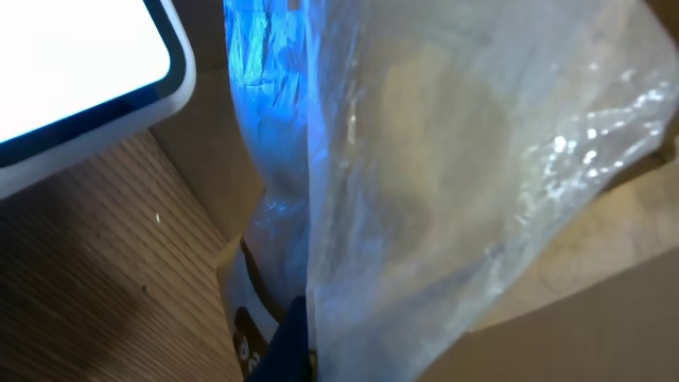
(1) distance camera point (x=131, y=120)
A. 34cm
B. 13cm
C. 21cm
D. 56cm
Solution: B
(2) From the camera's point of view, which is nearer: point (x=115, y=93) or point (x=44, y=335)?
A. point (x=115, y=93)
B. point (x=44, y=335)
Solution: A
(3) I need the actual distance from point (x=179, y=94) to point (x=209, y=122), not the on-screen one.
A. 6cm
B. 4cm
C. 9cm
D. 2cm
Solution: C
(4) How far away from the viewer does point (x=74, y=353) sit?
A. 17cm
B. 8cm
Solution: A
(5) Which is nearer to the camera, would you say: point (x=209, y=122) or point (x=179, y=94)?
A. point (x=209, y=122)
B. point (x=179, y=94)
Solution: B
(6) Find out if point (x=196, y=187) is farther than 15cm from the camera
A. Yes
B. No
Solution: A
